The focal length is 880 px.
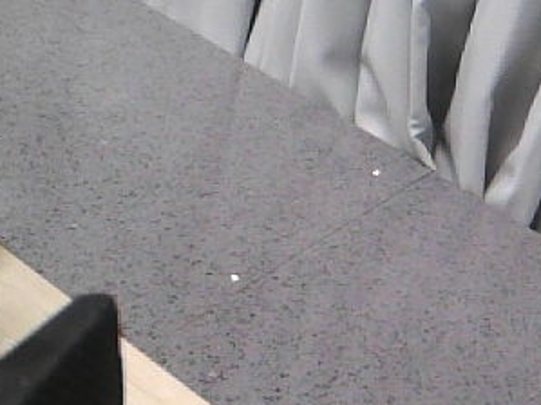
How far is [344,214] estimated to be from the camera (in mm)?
605

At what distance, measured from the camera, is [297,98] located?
2.418 ft

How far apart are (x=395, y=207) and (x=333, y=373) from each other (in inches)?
7.27

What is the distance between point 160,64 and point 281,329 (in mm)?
308

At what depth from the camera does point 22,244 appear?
0.50m

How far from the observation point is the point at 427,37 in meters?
0.64

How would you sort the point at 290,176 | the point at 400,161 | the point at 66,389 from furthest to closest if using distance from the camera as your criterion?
the point at 400,161, the point at 290,176, the point at 66,389

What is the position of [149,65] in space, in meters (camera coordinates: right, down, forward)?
(-0.095, -0.109, 0.717)

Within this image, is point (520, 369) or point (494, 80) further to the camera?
point (494, 80)

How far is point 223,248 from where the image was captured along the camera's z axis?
0.54 metres

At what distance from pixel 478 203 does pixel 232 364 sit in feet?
0.91

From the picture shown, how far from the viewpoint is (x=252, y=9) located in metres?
0.77

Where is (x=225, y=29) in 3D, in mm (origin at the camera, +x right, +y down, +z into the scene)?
(-40, -151, 777)

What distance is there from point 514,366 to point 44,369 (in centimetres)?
45.3

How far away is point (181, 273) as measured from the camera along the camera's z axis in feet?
1.68

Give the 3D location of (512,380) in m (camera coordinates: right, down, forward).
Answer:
(0.137, 0.101, 0.501)

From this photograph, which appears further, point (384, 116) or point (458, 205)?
point (384, 116)

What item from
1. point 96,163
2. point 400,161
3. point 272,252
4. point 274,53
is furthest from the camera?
point 274,53

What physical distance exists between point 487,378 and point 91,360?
0.43 metres

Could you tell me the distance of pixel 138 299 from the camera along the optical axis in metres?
0.49

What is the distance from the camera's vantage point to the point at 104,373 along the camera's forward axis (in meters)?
0.11

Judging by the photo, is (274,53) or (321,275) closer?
(321,275)

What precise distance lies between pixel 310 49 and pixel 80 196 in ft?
0.81
